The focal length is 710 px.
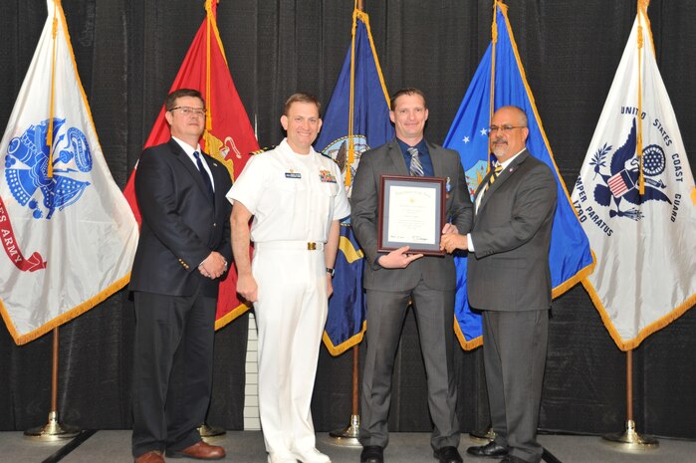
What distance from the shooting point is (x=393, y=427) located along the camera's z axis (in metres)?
4.66

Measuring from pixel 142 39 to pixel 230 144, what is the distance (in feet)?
3.22

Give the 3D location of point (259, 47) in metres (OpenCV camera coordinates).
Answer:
(-0.58, -1.21, 4.65)

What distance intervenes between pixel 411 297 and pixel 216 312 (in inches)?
48.4

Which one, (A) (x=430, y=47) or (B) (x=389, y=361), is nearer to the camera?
(B) (x=389, y=361)

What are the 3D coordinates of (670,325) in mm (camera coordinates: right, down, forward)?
(2125, 616, 4664)

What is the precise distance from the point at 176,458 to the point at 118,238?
1318 millimetres

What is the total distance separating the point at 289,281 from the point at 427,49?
2.02 m

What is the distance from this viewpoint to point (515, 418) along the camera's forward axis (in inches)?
142

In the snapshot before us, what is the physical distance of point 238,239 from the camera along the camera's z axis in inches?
140

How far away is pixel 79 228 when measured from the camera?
4.20 m

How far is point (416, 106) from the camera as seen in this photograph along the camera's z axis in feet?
12.2

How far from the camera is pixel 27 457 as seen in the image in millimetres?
3893

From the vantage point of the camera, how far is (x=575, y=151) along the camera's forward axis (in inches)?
185

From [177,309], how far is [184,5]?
2.08 m

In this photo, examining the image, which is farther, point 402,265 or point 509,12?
point 509,12

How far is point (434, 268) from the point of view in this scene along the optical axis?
146 inches

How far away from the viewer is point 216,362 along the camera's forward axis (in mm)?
4621

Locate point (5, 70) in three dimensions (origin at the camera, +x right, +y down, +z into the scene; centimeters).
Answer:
(-220, -103, 454)

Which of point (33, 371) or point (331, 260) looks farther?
point (33, 371)

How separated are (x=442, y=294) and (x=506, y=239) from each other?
0.44m
